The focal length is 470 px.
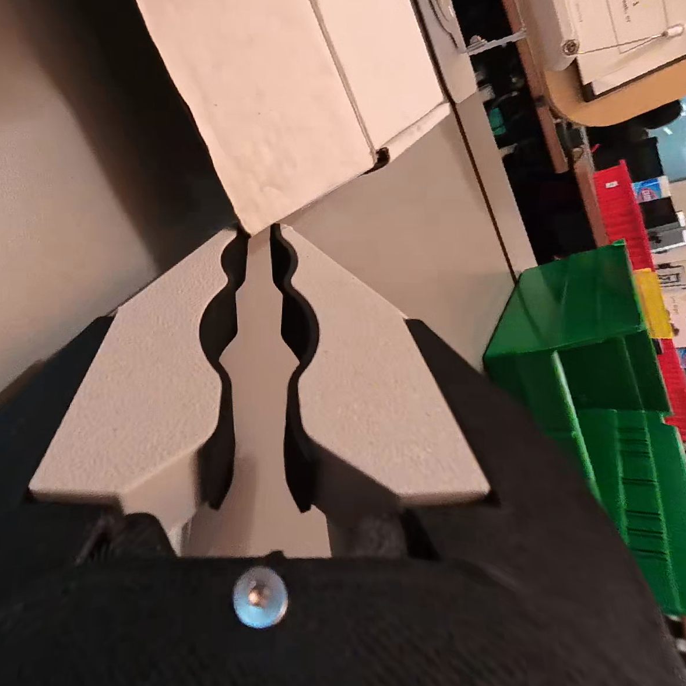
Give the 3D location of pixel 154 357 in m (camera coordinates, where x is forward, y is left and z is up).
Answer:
(0.081, 0.035, -0.002)

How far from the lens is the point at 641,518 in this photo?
19.30 inches

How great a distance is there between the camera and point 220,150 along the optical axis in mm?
109

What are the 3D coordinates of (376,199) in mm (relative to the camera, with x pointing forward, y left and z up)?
(271, -17, 86)

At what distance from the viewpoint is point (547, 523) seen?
71 millimetres

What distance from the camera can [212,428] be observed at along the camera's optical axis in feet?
0.238

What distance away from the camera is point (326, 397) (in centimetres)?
8.0

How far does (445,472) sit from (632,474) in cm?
54.1

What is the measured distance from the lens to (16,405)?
0.228ft

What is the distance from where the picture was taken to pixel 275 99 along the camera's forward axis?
11.7 cm

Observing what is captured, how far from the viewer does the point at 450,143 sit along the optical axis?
0.436m

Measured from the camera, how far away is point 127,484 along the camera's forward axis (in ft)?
0.209

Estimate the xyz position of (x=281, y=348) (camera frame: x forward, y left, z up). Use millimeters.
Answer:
(175, 25, -1)
